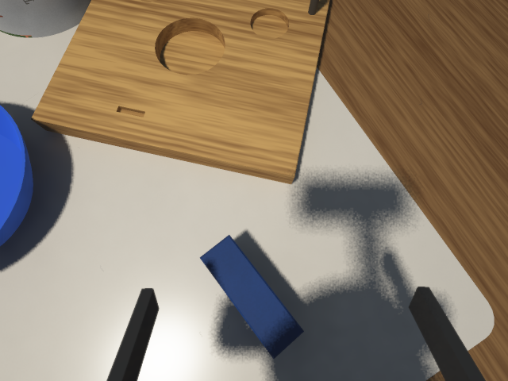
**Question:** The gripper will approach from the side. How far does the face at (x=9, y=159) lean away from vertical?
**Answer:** 90°

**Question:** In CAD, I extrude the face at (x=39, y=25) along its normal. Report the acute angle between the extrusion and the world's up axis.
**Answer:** 87°

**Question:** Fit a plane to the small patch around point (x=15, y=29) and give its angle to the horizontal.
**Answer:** 87°

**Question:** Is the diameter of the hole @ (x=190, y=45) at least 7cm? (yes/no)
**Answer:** no

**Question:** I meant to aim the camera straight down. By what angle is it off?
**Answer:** 17°

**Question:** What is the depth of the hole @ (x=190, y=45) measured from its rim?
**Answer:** 1cm

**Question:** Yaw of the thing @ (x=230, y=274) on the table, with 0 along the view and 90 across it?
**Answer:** 41°

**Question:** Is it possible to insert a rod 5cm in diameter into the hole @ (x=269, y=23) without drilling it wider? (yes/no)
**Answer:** no

